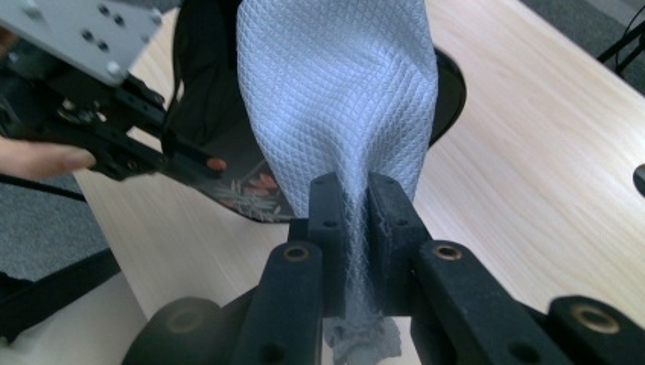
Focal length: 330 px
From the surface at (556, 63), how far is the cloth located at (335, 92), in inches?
17.6
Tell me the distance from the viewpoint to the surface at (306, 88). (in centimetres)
10.7
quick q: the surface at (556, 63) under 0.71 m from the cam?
yep
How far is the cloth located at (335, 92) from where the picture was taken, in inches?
4.0
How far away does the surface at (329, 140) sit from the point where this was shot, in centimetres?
9.7
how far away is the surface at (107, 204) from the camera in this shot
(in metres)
0.360
